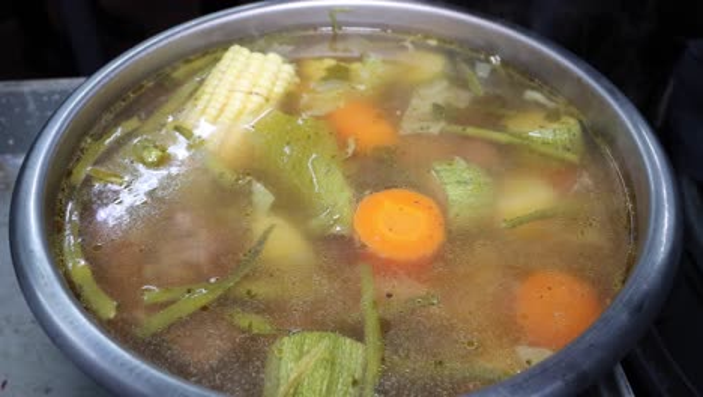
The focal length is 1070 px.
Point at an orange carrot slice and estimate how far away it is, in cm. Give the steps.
Pixel: (400, 226)
Edges: (355, 214), (443, 236)
Apparent size = sqrt((443 - 355)^2 + (236 - 214)^2) = 91 px
Actual size ≈ 3.8 cm
Distance from the camera = focal length * actual size / apparent size = 1070 * 3.8 / 91 = 44.7 cm
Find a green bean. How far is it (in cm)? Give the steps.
Pixel: (203, 292)
Edges: (140, 336), (272, 230)
Apparent size = sqrt((272 - 140)^2 + (336 - 230)^2) = 169 px
Actual size ≈ 6.6 cm
Distance from the camera = focal length * actual size / apparent size = 1070 * 6.6 / 169 = 41.8 cm
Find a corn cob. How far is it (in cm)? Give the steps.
Pixel: (239, 89)
Edges: (179, 122), (286, 62)
Apparent size = sqrt((286 - 179)^2 + (122 - 62)^2) = 123 px
Actual size ≈ 5.8 cm
Distance from the camera = focal length * actual size / apparent size = 1070 * 5.8 / 123 = 50.5 cm
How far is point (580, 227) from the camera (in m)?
0.452
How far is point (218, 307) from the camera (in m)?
0.418
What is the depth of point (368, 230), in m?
0.444
